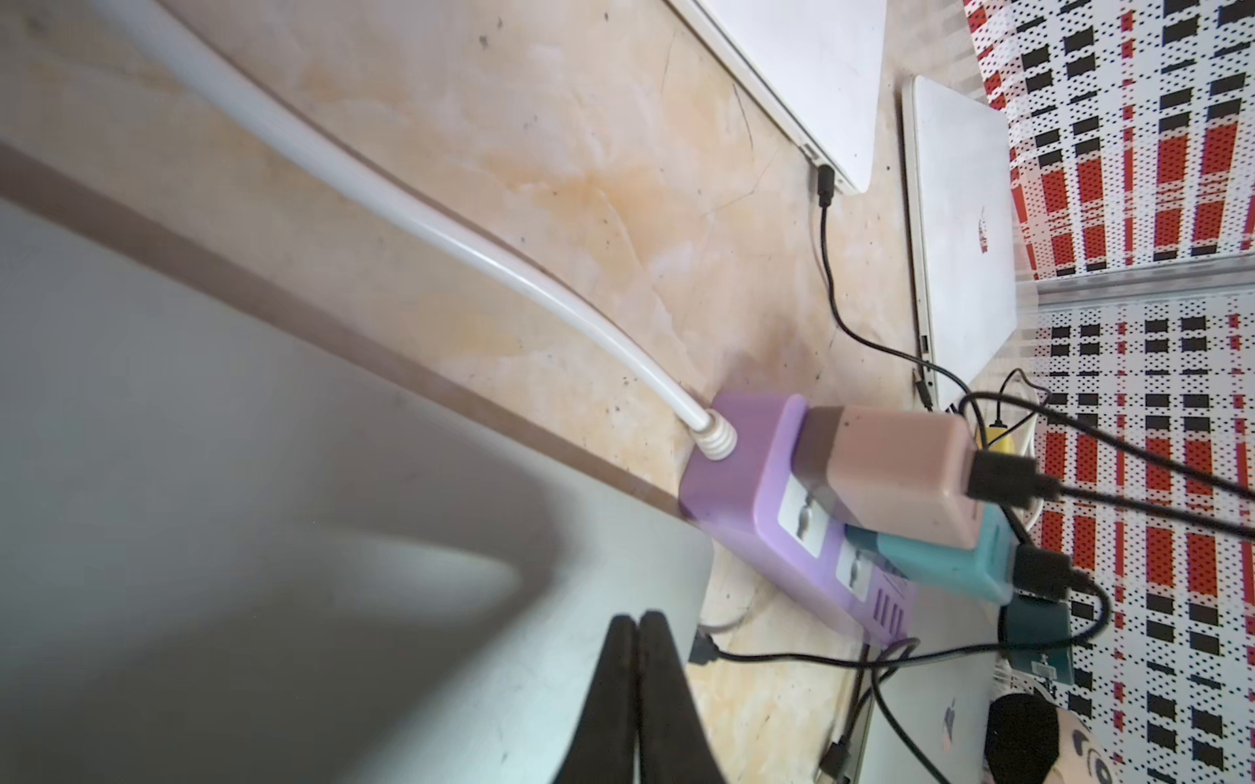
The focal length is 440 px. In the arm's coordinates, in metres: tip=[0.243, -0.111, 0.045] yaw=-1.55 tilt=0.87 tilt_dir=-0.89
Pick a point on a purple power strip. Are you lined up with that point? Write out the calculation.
Purple power strip: pixel (742, 496)
Spot straight below the gripper: (573, 600)
Gap right in the image ~ 0.055 m
Gap up in the image ~ 0.018 m
Image right, in the arm's axes = (cos(yaw), sin(yaw)) = (cos(-1.55), sin(-1.55)) = (0.021, -1.000)
Image up, in the arm's axes = (-sin(yaw), cos(yaw)) = (1.000, 0.021)
Move = gap right * image right + gap up * image up = 0.055 * (0.021, -1.000) + 0.018 * (1.000, 0.021) = (0.019, -0.055) m
New position = tip + move = (0.243, -0.111) + (0.019, -0.055) = (0.262, -0.166) m
Length of the move = sqrt(0.019**2 + (-0.055)**2) = 0.058 m
Lined up (within 0.02 m)? 0.058 >= 0.02, so no
